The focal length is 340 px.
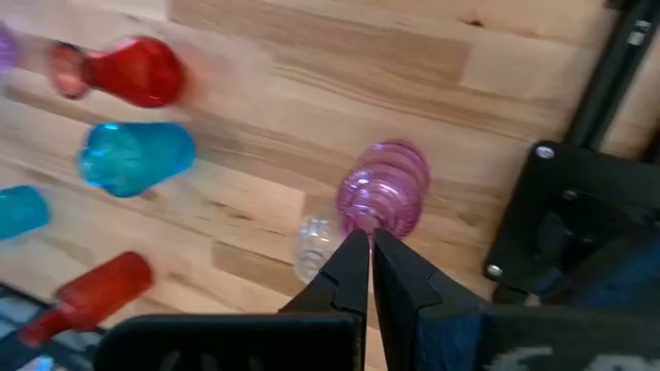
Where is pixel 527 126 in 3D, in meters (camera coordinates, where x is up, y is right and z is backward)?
(0.049, 0.154, -0.271)

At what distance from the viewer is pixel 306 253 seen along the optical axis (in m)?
0.299

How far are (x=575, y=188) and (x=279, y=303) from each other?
320 millimetres

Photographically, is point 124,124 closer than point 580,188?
No

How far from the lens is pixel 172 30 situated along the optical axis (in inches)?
13.15

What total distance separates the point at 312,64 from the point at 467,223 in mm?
203

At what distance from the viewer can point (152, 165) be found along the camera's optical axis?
0.311 m

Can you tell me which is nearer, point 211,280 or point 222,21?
point 222,21

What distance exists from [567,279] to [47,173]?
22.94 inches

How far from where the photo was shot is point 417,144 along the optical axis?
0.984 ft

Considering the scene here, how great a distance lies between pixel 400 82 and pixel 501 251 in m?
0.168

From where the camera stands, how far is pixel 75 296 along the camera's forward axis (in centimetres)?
36.2

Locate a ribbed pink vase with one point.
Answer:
(385, 191)

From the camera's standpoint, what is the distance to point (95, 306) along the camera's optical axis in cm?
37.0

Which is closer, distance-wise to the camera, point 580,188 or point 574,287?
point 574,287

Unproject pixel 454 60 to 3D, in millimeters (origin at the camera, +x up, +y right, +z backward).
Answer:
(103, 95, -272)

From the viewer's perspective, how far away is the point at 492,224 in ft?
0.990

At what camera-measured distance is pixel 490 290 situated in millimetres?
320
